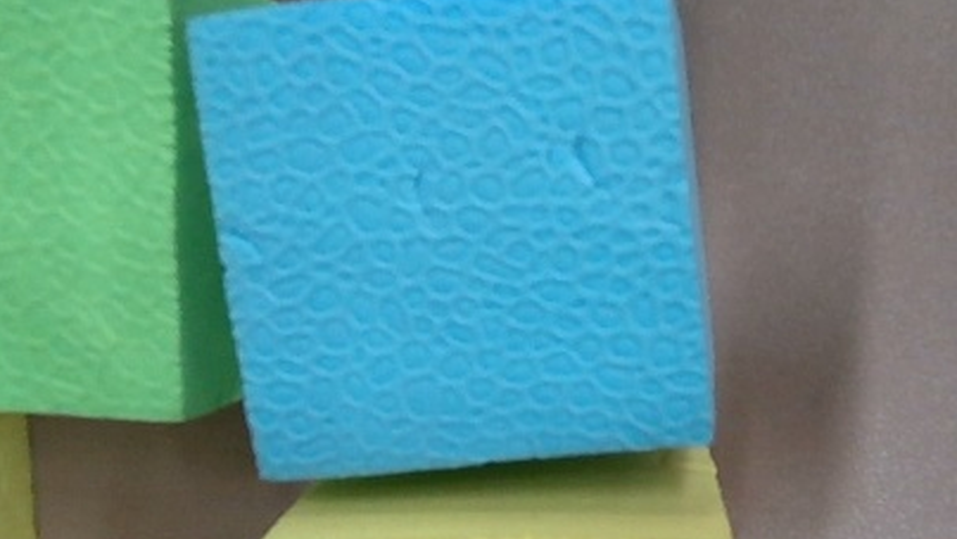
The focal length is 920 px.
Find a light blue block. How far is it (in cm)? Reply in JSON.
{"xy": [452, 165], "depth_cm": 10.9}
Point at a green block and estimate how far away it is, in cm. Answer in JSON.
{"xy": [20, 248], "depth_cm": 11.7}
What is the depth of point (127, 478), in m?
0.188
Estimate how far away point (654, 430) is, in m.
0.110
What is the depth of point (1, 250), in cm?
11.7
